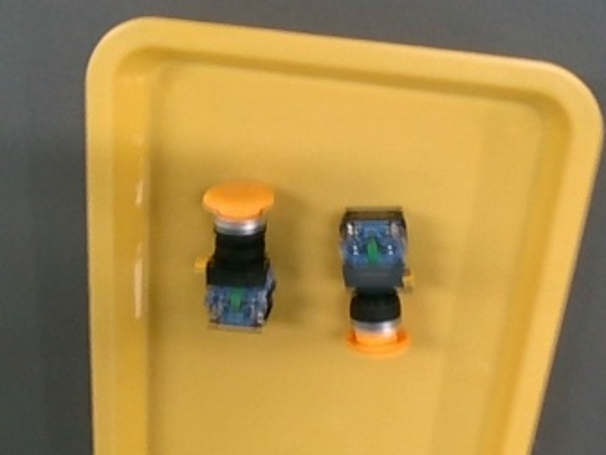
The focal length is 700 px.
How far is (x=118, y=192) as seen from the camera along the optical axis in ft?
1.295

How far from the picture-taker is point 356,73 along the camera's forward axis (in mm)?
370

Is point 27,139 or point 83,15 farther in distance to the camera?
point 27,139

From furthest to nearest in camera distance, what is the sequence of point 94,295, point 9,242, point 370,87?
1. point 9,242
2. point 94,295
3. point 370,87

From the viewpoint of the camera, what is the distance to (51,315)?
1.494ft

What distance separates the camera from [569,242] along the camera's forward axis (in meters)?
0.360

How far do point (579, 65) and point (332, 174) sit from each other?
0.469 feet

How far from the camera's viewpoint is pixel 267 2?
37.7 cm

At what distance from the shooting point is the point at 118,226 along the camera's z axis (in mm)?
401

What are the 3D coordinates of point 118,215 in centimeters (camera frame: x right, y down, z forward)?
(-10.5, -0.6, 39.9)

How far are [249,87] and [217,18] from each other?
0.040m

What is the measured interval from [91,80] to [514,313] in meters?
0.268

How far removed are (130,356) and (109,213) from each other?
0.317 feet

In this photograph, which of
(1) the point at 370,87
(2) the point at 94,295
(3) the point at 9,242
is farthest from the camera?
(3) the point at 9,242

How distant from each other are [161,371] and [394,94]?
0.750 feet

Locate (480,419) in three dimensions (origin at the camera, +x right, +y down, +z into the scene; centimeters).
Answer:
(11.1, 12.0, 42.8)

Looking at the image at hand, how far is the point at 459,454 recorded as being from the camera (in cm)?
43.8

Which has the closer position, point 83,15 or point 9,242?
point 83,15

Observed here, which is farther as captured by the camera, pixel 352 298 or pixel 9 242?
pixel 9 242

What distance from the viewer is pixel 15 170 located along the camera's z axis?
1.409 feet

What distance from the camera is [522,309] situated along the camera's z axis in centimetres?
39.1

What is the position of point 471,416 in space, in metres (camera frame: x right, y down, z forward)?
(0.105, 0.118, 0.429)
